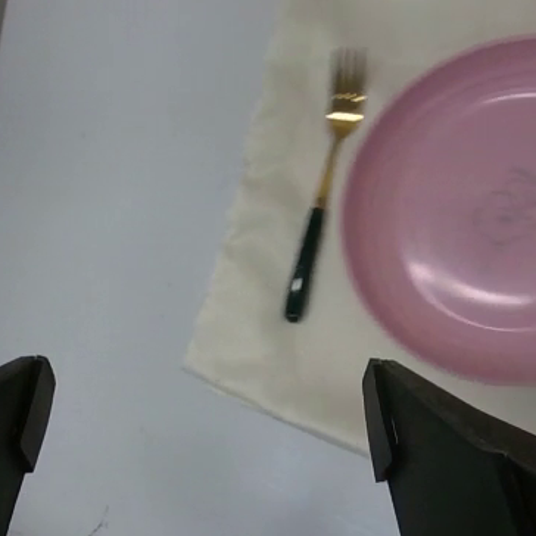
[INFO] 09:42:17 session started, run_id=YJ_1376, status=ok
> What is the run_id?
YJ_1376
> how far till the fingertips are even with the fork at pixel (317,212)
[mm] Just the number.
226
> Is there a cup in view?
No, no cup is visible.
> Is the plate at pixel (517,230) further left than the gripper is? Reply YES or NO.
NO.
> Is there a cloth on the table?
Yes, a cream cloth is spread on the table.
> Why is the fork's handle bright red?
The fork's handle isn't bright red; it's dark, close to black or deep green.
